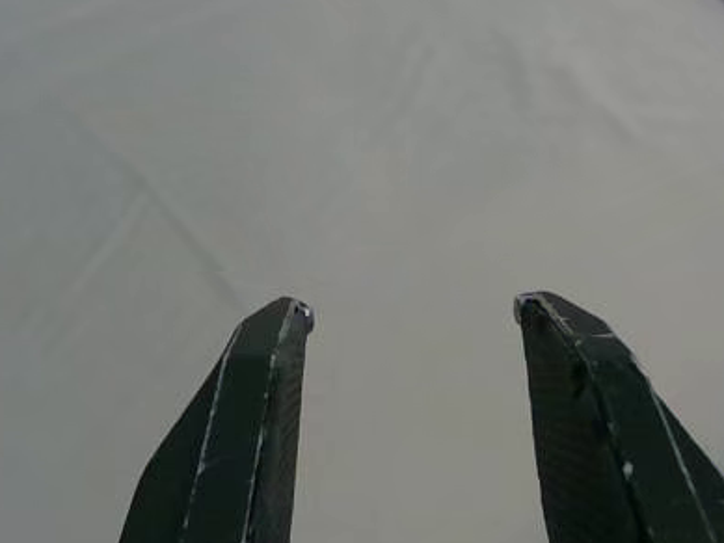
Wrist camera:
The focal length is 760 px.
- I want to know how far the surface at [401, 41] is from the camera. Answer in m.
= 0.579
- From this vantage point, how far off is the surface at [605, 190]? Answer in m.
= 0.476
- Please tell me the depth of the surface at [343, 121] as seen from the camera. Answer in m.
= 0.533
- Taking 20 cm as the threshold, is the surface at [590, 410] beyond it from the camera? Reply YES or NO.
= NO
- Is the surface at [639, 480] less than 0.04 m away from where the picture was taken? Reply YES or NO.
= NO
